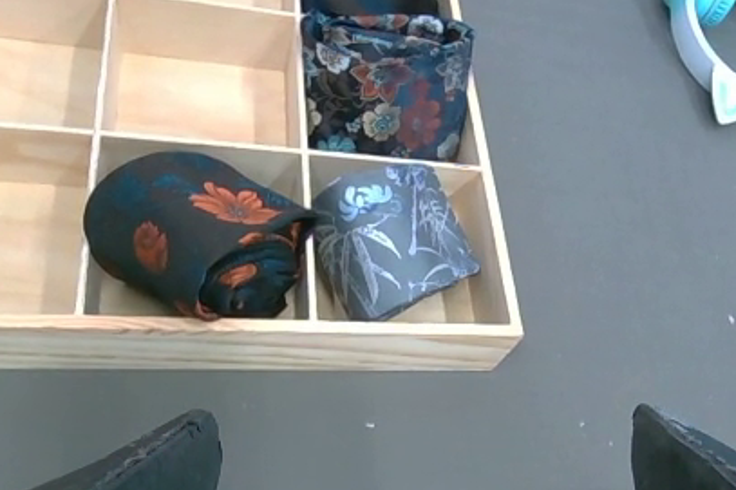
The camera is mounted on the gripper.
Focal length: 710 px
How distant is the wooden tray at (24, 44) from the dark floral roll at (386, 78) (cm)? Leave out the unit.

22.6

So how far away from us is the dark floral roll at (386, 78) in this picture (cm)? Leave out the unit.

39.6

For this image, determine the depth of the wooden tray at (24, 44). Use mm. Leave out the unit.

426

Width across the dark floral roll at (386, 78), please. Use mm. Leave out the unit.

97

